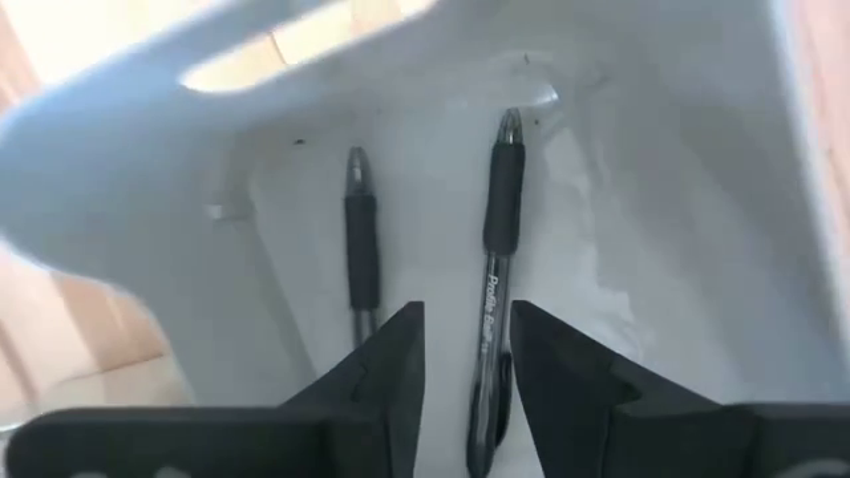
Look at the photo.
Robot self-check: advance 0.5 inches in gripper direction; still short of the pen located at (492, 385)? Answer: yes
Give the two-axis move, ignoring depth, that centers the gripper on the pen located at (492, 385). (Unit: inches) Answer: right 0.5 inches and down 1.8 inches
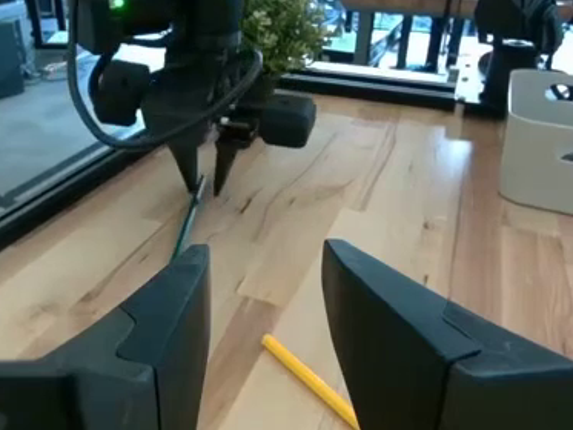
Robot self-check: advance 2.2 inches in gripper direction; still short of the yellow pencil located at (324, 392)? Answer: yes
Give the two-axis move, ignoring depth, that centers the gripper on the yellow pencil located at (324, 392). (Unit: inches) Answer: right 1.9 inches and down 5.9 inches
